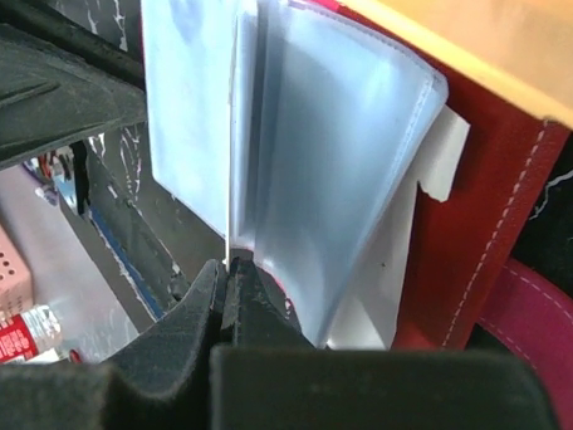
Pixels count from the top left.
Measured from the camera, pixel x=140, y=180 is 28.2 cm away.
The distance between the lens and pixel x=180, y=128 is 19.2 cm.
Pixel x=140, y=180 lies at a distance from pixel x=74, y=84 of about 8.7 cm.
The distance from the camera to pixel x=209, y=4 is 15.5 cm.
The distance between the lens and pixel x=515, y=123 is 10.6 cm.
